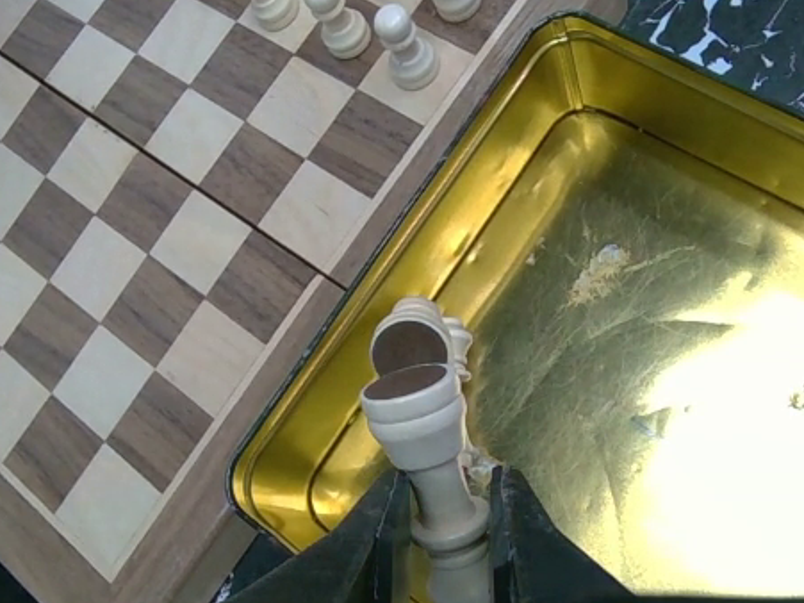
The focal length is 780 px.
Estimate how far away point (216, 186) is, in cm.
26.9
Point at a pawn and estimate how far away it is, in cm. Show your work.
Location: (414, 57)
Endpoints: (385, 8), (424, 86)
Span in pixels = √((424 - 385)² + (86 - 8)²) = 87 px
True span ≈ 2.8 cm
Depth = focal length × true span / span in pixels = 780 × 2.8 / 87 = 25.1 cm
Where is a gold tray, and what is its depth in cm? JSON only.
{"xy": [797, 352], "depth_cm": 23.0}
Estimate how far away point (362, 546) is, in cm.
10.1
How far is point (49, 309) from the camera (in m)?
0.277
